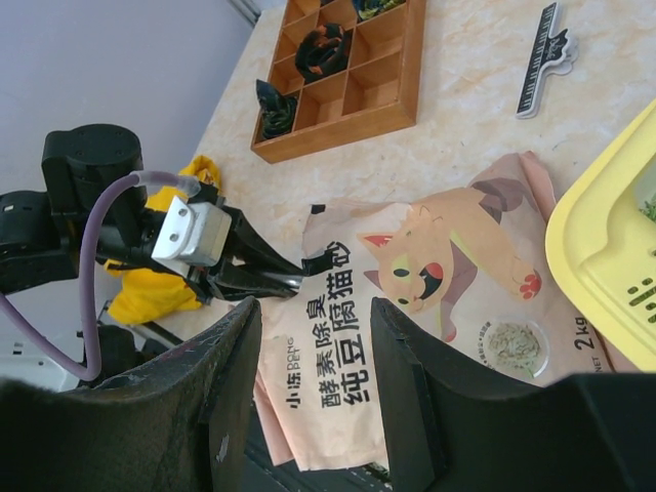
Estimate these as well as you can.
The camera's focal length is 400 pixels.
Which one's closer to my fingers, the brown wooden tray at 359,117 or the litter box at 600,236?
The litter box.
